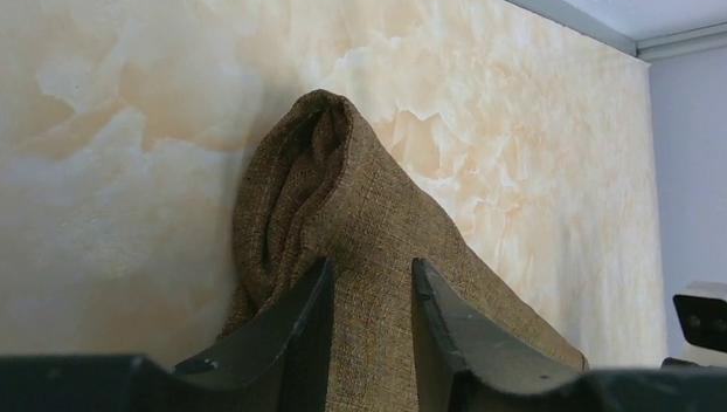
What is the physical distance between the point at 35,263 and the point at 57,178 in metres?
0.018

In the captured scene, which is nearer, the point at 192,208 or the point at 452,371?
the point at 452,371

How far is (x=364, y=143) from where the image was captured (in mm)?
157

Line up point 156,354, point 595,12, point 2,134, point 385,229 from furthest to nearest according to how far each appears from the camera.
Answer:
point 595,12 → point 385,229 → point 156,354 → point 2,134

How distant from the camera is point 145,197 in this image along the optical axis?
0.394 ft

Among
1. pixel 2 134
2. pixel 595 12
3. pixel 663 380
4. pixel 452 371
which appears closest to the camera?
pixel 663 380

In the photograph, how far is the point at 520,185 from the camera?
30.6cm

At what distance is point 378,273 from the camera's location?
0.169 metres

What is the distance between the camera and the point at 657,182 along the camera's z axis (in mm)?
770

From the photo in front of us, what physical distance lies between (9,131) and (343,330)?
103 mm

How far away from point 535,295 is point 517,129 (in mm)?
106

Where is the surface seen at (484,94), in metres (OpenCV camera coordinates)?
(0.065, -0.060, 0.270)

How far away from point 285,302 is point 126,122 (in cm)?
5.6

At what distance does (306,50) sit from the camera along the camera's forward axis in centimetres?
16.5

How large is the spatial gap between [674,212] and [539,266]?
0.570 m

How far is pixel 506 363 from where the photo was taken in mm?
75

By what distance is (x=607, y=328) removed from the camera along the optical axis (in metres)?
0.466

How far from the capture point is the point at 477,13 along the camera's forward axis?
0.881 ft

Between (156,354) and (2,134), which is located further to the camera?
(156,354)

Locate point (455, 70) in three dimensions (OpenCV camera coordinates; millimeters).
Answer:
(45, -66, 245)

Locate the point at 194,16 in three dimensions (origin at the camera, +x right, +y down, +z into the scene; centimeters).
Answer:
(-4.4, -4.9, 13.2)

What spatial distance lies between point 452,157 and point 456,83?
3.7cm
